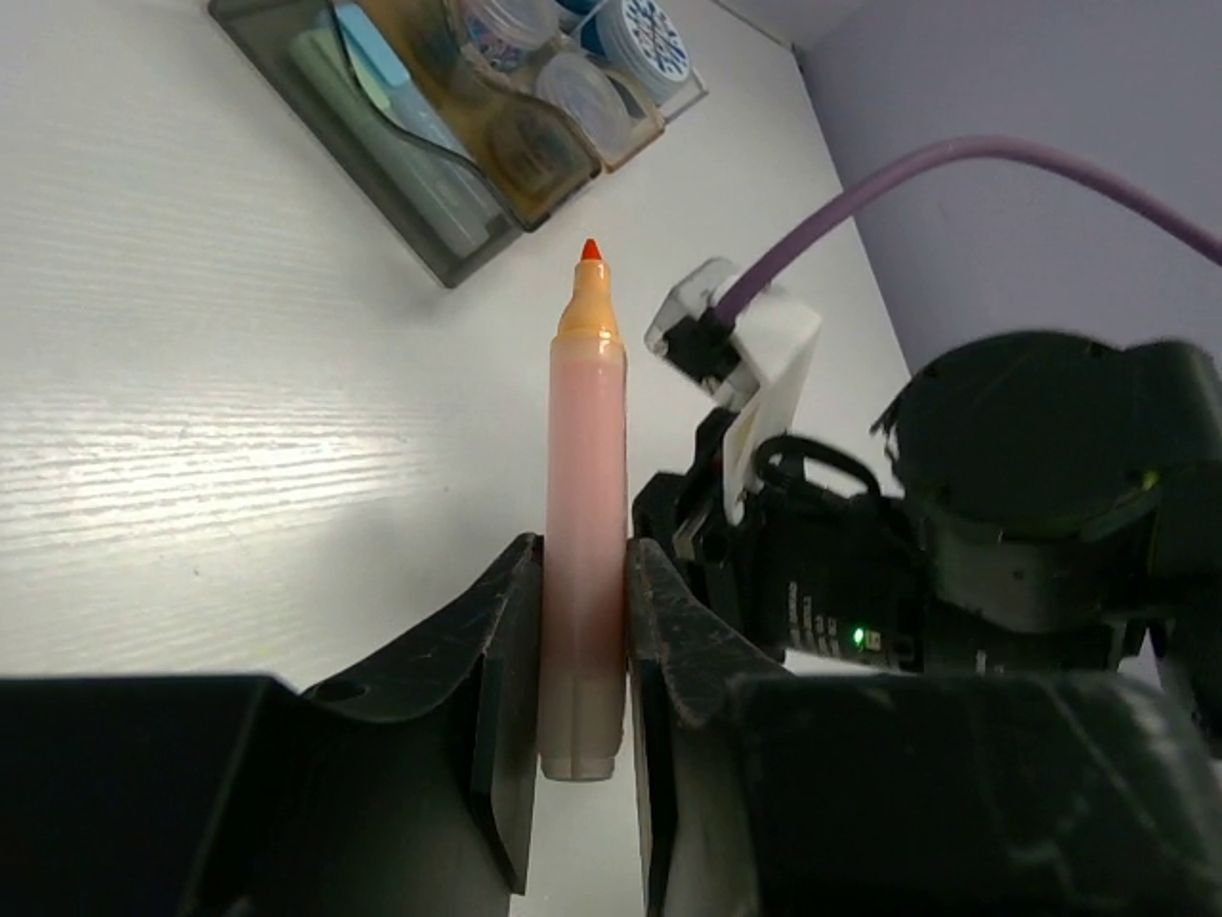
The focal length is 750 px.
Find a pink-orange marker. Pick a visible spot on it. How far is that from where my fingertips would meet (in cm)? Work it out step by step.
Where the fingertips would meet: at (586, 551), depth ≈ 14.9 cm
Pink-orange marker: at (583, 459), depth ≈ 13.1 cm
Ahead = object depth - fingertip depth = 13.1 - 14.9 = -1.8 cm
Right of the fingertips ≈ 0.0 cm
Down from the fingertips ≈ -1.8 cm
Total distance = √(ahead² + right² + down²) = √((-1.8)² + 0.0² + (-1.8)²) = 2.5 cm
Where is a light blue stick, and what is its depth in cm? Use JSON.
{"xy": [373, 48], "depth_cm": 34.5}
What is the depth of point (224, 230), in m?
0.288
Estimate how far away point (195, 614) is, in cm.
24.1
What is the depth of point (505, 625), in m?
0.098
